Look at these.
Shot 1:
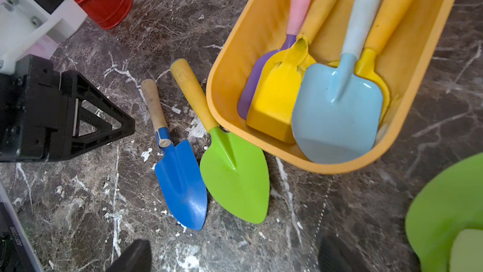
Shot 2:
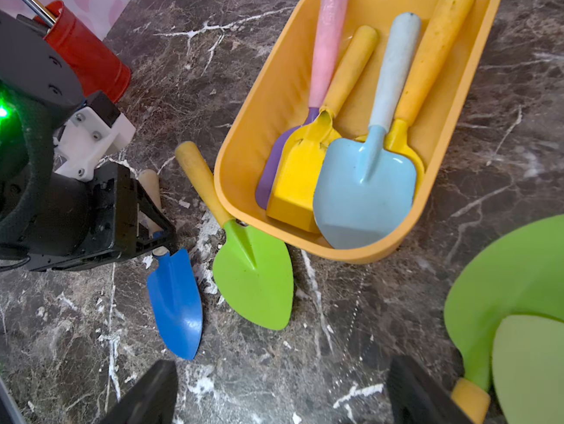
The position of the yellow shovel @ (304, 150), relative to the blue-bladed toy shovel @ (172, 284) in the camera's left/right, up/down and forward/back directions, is 13.0 centimetres to the right, 11.9 centimetres up and 3.1 centimetres back.
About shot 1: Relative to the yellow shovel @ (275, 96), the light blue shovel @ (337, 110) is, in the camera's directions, 4.9 centimetres to the right, 1.5 centimetres down and 3.4 centimetres back.
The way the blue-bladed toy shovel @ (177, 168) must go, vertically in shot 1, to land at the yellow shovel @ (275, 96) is up.
